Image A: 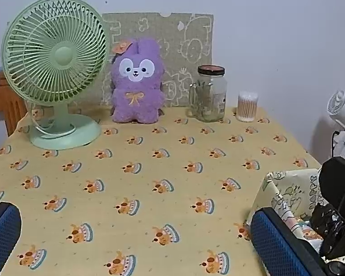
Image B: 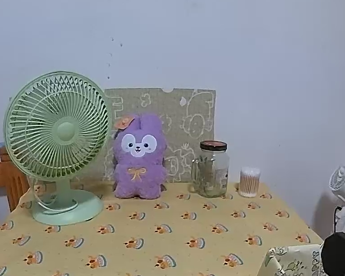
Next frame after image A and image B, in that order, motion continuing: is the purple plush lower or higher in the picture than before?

Lower.

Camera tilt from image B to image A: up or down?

Down.

